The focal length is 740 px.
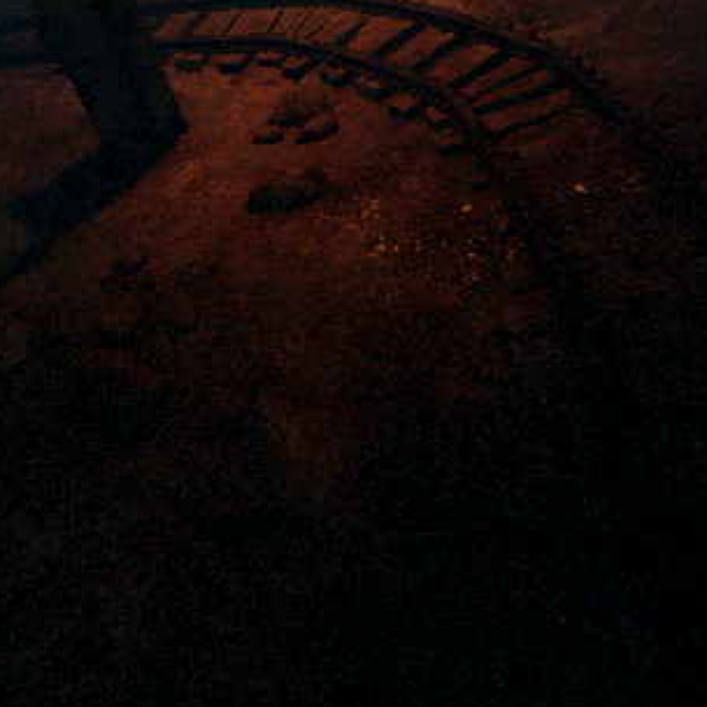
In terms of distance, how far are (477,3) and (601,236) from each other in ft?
9.18

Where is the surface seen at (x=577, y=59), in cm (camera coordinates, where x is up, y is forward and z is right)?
(180, 429, 138)

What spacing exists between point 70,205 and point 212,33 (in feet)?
6.60

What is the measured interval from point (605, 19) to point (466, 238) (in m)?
2.43

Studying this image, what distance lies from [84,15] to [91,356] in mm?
2098

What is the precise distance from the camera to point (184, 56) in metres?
5.49

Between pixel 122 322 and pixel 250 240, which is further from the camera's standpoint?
pixel 250 240

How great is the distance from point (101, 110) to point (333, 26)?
6.34ft

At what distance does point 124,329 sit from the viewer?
3483 millimetres

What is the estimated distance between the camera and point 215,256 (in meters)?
3.80

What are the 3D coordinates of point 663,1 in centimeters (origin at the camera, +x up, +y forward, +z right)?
(247, 483, 218)

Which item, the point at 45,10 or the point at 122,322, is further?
the point at 45,10

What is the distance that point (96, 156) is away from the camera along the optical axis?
4858mm

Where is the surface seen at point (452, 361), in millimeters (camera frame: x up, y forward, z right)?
(-11, 3240, 426)

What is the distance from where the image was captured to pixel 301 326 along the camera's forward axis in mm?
3455

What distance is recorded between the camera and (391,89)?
4709 mm

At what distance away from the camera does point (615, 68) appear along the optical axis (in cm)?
439

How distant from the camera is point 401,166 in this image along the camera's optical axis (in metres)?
4.09

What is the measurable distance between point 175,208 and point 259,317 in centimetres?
123

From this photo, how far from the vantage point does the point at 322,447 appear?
3137 mm
